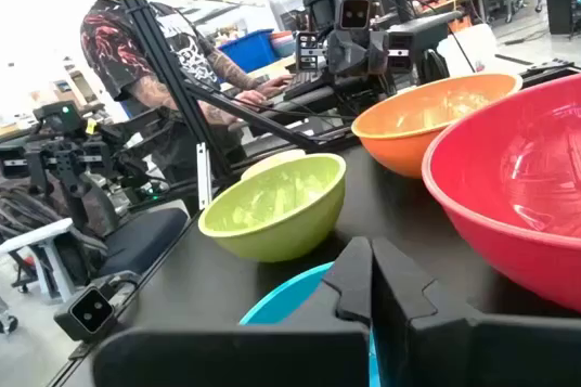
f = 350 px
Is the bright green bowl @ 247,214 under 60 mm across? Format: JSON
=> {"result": false}
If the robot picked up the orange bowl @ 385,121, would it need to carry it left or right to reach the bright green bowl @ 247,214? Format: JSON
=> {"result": "left"}
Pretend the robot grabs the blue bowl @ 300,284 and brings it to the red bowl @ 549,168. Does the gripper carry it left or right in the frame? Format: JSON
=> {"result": "right"}
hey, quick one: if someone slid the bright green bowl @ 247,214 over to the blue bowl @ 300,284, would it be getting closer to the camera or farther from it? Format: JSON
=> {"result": "closer"}
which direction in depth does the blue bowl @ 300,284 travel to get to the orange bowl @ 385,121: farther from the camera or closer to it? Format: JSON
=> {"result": "farther"}
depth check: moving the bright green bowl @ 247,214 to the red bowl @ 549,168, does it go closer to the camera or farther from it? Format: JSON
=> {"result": "closer"}
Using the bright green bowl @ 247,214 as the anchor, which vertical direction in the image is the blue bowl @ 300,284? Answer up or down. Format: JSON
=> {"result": "down"}
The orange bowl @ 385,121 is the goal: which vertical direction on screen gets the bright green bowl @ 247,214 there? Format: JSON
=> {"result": "up"}
